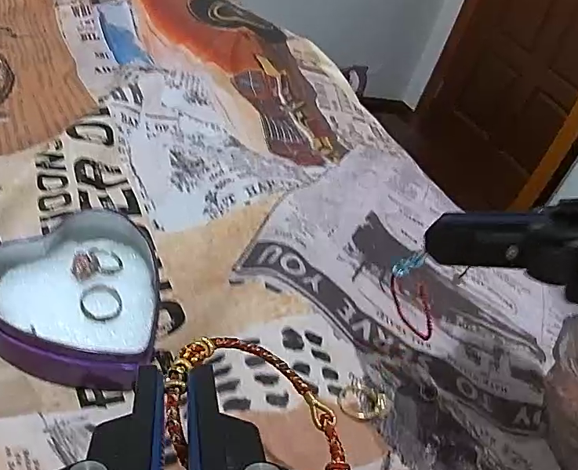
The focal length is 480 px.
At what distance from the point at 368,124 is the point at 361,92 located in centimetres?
114.0

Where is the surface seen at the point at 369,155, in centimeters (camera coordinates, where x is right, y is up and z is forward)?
(8.6, 8.1, 49.4)

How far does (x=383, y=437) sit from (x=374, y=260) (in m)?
0.142

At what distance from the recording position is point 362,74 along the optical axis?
66.75 inches

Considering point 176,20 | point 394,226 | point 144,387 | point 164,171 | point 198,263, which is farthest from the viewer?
point 176,20

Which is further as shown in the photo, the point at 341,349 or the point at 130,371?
the point at 341,349

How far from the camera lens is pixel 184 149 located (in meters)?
0.379

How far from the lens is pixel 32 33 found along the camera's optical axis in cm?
55.5

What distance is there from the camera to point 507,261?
6.69 inches

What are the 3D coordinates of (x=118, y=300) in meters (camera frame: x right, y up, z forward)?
(-0.086, -0.033, 0.232)

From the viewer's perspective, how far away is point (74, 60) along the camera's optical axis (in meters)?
0.557

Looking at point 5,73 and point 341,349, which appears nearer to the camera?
point 341,349

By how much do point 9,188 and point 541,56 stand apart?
78.26 inches

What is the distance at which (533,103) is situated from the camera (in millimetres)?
1742

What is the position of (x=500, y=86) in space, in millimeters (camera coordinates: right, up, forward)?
(931, 622, 1858)

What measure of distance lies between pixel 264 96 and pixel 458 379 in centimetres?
44.7

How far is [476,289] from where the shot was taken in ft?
1.177

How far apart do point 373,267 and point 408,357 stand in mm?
79

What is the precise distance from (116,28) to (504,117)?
5.612ft

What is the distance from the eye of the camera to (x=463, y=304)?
0.337 m

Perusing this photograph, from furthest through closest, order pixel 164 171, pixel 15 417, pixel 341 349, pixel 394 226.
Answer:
pixel 394 226
pixel 164 171
pixel 341 349
pixel 15 417

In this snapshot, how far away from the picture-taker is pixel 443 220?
0.193 meters
